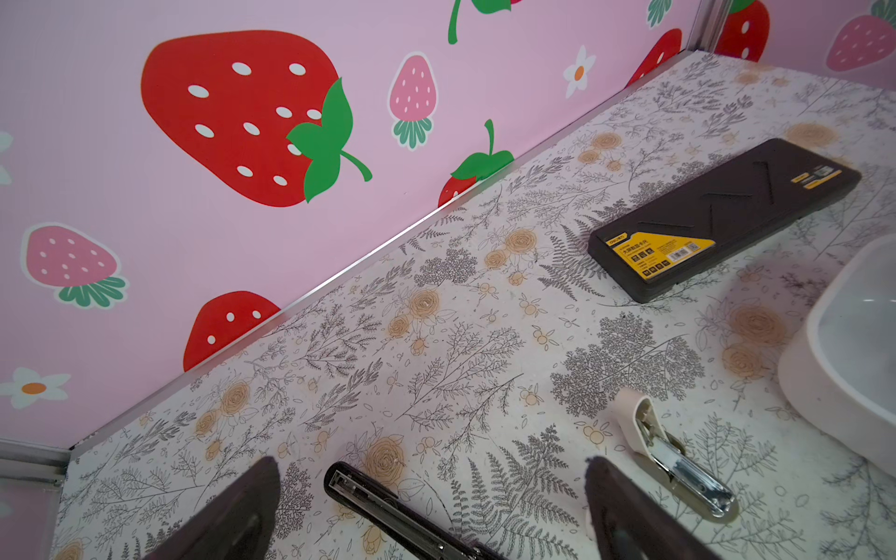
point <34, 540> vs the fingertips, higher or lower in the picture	lower
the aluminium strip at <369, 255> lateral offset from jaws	0.10 m left
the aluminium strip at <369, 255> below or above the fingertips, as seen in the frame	above
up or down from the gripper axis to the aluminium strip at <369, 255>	down
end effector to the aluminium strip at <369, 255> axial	0.40 m
